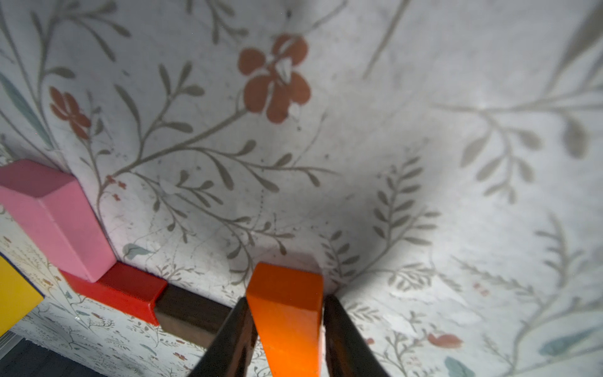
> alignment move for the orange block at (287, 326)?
left 0.003 metres, then down 0.001 metres
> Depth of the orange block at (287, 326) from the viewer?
0.088 metres
